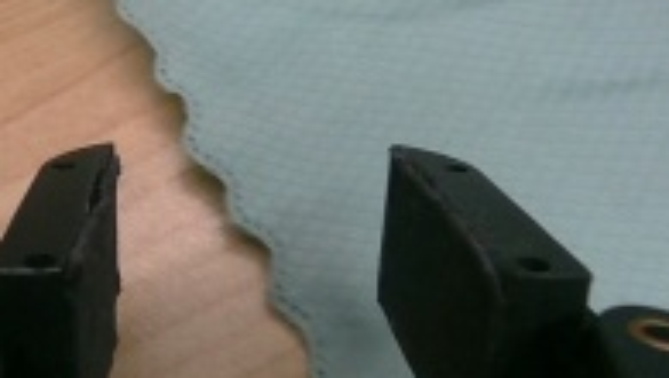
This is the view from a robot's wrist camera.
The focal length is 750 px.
The nearer to the camera, of the spot at pixel (567, 190) and the spot at pixel (90, 273), is the spot at pixel (90, 273).
Judging by eye, the spot at pixel (262, 341) is 11.6 cm from the camera.
Measured from the camera, the farther of the spot at pixel (303, 324) and the spot at pixel (180, 25) is the spot at pixel (180, 25).
The spot at pixel (56, 128) lies at roughly 12.6 cm from the camera.
